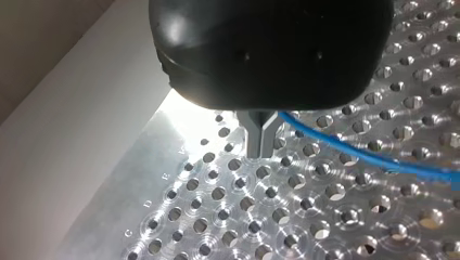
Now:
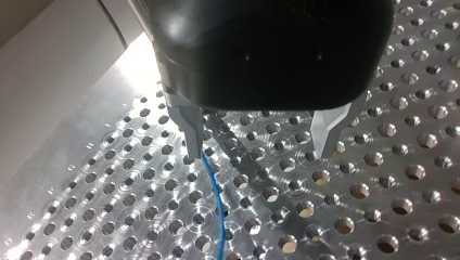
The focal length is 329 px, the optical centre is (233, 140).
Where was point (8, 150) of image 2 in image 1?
[52, 179]
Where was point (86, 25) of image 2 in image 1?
[116, 55]
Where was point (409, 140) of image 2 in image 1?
out of view
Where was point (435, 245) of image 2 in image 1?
out of view
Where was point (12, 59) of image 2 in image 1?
[48, 94]
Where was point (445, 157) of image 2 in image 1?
out of view
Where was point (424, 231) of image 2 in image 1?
out of view
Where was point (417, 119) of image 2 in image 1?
out of view
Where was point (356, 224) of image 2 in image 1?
out of view
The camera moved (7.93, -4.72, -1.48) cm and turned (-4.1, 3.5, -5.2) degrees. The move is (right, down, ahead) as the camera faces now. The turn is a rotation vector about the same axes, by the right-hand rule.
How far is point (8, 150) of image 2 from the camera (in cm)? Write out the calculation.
Match in image 1: (52, 179)
Lens distortion: small
Corrected for the turn = (52, 179) rotated by (4.1, -3.5, 5.2) degrees = (24, 138)
Shift in x = 24 - 8 = 16 px
Pixels from centre = 24 - 233 = -209 px
Depth = (focal length * move right - pixels from centre * move ahead) / shift = (329 * 7.93 - (-209) * (-1.48)) / 16 = (2608.97 - 309.32) / 16 = 2299.65 / 16 = 143.7 cm
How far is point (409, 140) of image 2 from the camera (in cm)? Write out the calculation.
Match in image 1: out of view, so can't triangulate
Depth ≈ 17.2 cm
